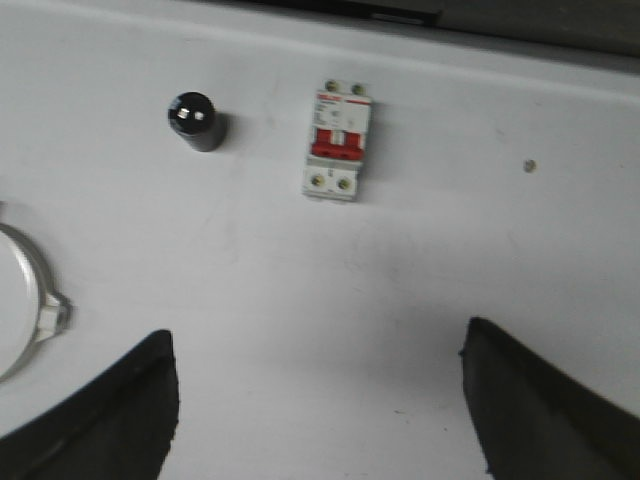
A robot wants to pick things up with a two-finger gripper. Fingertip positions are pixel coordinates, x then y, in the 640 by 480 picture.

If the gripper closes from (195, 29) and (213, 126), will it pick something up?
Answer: No

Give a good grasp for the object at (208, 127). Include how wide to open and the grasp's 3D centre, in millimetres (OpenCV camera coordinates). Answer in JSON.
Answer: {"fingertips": [[168, 148], [231, 107]], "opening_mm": 53, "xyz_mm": [-82, -71, 350]}

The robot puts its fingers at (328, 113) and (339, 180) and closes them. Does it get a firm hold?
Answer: No

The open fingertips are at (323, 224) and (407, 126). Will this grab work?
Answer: No

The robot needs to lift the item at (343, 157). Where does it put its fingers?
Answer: [[292, 143], [375, 155]]

